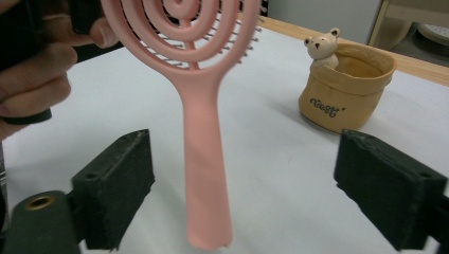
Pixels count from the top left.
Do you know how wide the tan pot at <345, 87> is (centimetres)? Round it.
Around 8 centimetres

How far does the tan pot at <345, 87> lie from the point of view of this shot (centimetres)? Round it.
Around 22 centimetres

